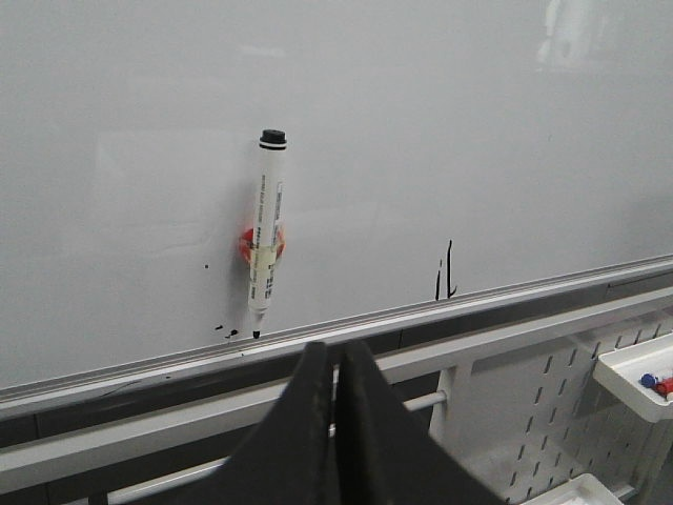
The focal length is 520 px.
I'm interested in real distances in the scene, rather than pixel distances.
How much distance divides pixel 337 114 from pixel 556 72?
0.189 metres

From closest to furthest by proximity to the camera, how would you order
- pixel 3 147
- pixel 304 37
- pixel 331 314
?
pixel 3 147
pixel 304 37
pixel 331 314

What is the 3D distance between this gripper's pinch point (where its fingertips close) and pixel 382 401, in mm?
31

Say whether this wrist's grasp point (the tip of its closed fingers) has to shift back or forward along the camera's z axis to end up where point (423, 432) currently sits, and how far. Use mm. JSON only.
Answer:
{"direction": "back", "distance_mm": 38}

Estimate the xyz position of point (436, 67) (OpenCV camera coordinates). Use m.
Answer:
(0.067, -0.109, 0.348)

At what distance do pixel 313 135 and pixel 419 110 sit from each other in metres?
0.079

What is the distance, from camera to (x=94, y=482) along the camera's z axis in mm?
355

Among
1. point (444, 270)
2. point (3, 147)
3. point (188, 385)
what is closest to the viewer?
point (3, 147)

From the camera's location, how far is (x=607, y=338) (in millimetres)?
606

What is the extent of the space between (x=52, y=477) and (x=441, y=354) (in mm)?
304

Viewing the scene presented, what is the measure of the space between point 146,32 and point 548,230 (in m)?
0.369

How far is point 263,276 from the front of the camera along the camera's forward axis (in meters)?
0.324

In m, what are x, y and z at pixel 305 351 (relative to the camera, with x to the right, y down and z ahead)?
(-0.006, 0.025, 0.106)

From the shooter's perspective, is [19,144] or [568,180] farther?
[568,180]

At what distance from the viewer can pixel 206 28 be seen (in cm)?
27.3

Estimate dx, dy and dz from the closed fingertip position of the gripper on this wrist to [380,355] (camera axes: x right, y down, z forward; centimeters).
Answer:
(3.7, 7.2, 32.7)

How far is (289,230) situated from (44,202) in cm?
14.2

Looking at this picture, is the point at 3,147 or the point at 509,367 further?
the point at 509,367

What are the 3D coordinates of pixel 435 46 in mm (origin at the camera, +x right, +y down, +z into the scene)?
(65, -121, 341)

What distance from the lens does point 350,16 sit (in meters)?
0.306

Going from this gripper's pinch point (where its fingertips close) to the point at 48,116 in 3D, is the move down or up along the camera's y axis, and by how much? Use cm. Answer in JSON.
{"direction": "up", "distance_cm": 8.9}

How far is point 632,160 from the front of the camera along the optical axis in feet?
1.602

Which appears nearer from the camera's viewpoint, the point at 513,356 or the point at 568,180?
the point at 568,180

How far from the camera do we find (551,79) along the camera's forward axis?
40.0 centimetres

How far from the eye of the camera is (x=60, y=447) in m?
0.327

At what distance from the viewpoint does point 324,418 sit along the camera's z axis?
82 millimetres

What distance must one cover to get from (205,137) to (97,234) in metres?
0.080
